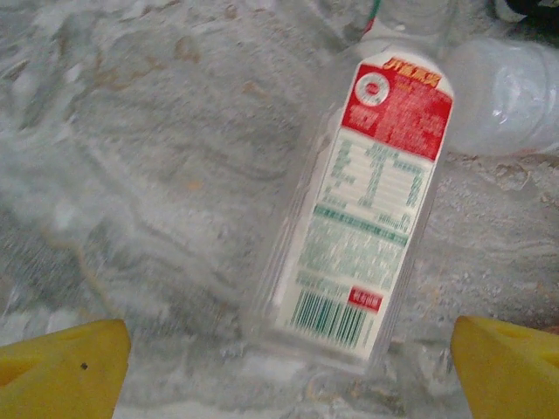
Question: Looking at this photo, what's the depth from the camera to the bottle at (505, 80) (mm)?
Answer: around 144 mm

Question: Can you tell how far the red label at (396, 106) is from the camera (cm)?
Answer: around 13.4 cm

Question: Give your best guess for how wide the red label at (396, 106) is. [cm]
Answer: around 4.0 cm

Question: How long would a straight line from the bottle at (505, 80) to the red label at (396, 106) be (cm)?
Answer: around 5.2 cm

